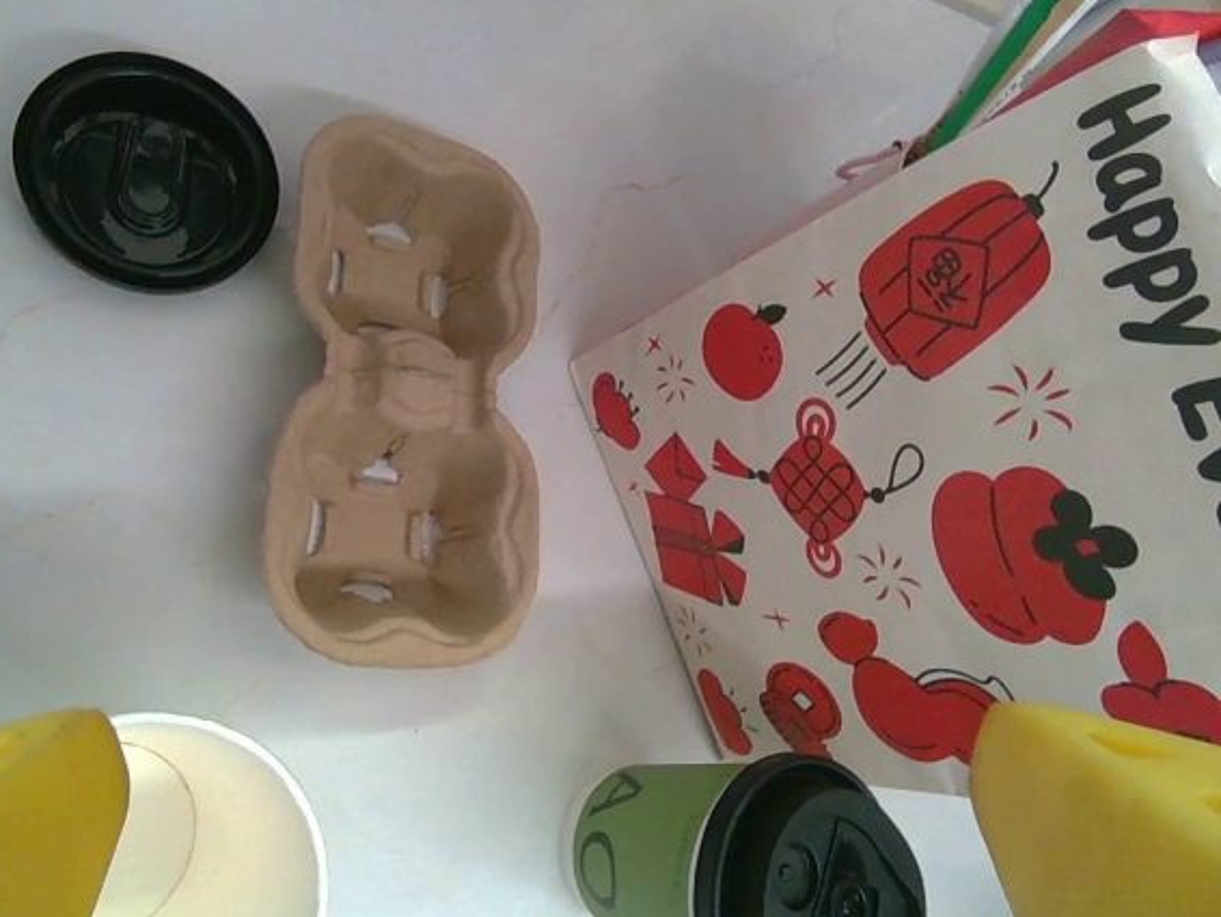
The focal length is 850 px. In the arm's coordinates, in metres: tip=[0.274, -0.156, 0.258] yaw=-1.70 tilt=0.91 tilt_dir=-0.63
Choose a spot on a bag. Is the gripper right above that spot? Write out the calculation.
Bag: pixel (963, 395)
Going straight down, the gripper lands at: (257, 729)
Gap right in the image ≈ 0.183 m
Gap up in the image ≈ 0.093 m
Image right, in the arm's axes = (cos(yaw), sin(yaw)) = (cos(-1.70), sin(-1.70)) = (-0.129, -0.992)
Image up, in the arm's axes = (-sin(yaw), cos(yaw)) = (0.992, -0.129)
Move = gap right * image right + gap up * image up = 0.183 * (-0.129, -0.992) + 0.093 * (0.992, -0.129) = (0.069, -0.194) m
Goal = tip + move = (0.274, -0.156) + (0.069, -0.194) = (0.343, -0.350) m
Distance to move = sqrt(0.069^2 + (-0.194)^2) = 0.206 m
Lined up (within 0.02 m)? 0.206 >= 0.02, so no
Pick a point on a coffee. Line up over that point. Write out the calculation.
Coffee: pixel (758, 868)
Going straight down, the gripper lands at: (257, 729)
Gap right in the image ≈ 0.153 m
Gap up in the image ≈ -0.043 m
Image right, in the arm's axes = (cos(yaw), sin(yaw)) = (cos(-1.70), sin(-1.70)) = (-0.129, -0.992)
Image up, in the arm's axes = (-sin(yaw), cos(yaw)) = (0.992, -0.129)
Move = gap right * image right + gap up * image up = 0.153 * (-0.129, -0.992) + (-0.043) * (0.992, -0.129) = (-0.062, -0.146) m
Goal = tip + move = (0.274, -0.156) + (-0.062, -0.146) = (0.212, -0.302) m
Distance to move = sqrt((-0.062)^2 + (-0.146)^2) = 0.159 m
Lined up before moving (within 0.02 m)? 0.159 >= 0.02, so no
